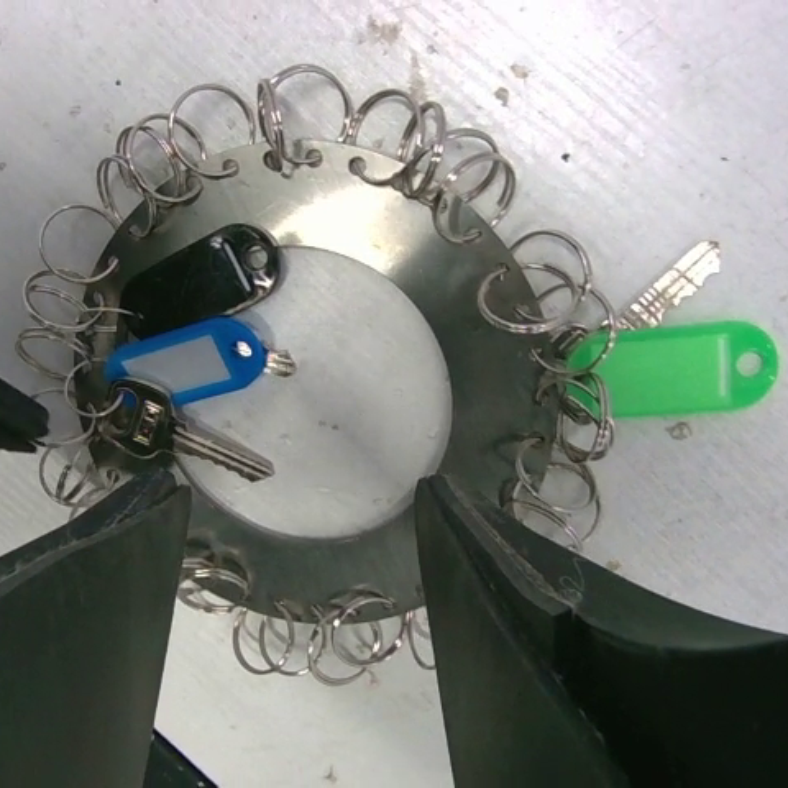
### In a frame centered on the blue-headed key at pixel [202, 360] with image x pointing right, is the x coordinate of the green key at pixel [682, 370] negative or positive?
positive

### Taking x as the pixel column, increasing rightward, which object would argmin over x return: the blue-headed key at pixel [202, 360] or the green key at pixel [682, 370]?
the blue-headed key

